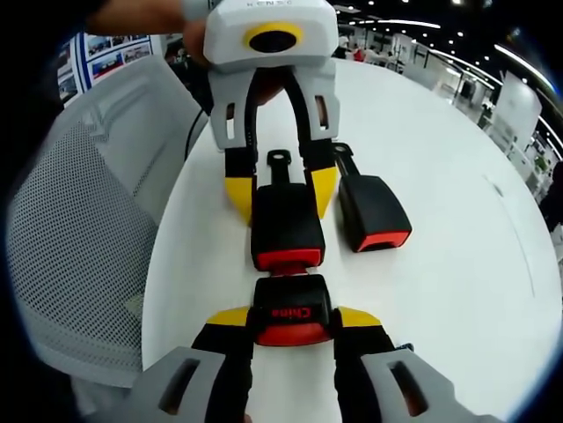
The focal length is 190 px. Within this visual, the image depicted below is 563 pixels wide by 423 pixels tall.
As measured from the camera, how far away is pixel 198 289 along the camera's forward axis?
0.446 ft

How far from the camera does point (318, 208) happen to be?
0.160 meters

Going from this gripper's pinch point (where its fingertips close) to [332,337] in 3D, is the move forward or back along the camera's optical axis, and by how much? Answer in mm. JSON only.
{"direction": "back", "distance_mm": 31}

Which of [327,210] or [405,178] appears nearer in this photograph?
[327,210]

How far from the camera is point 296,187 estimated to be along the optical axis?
162mm

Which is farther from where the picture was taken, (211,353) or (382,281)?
(382,281)

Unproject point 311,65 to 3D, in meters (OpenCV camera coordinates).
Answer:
(0.018, -0.110, 0.100)

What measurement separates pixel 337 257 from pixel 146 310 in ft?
0.596

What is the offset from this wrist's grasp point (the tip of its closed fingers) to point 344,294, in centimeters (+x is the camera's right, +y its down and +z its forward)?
(4.1, -0.2, 0.7)

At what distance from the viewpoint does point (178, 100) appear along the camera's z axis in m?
0.258

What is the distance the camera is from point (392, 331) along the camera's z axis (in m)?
0.111

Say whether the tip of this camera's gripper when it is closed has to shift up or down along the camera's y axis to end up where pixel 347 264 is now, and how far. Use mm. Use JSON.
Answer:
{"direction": "up", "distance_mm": 23}

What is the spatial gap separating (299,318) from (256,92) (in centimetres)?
15.4

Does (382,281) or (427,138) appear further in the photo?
(427,138)

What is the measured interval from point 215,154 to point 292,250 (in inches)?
7.49

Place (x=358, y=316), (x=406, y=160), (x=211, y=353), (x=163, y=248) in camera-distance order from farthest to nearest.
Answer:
(x=406, y=160)
(x=163, y=248)
(x=358, y=316)
(x=211, y=353)

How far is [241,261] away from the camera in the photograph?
0.496 ft

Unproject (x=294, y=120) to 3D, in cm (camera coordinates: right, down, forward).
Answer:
(1.2, -16.8, 29.0)

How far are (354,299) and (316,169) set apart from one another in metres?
0.107

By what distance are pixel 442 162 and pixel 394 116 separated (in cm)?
16.2

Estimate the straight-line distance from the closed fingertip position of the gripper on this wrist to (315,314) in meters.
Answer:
0.030

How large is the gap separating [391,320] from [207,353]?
0.441 ft

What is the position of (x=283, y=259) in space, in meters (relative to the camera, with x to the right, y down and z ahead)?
(-0.002, 0.029, 0.129)

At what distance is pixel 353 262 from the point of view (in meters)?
0.148

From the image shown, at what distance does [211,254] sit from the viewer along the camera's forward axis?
0.154m

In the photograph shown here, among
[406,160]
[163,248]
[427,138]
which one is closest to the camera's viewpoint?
[163,248]

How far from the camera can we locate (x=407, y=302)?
123 millimetres
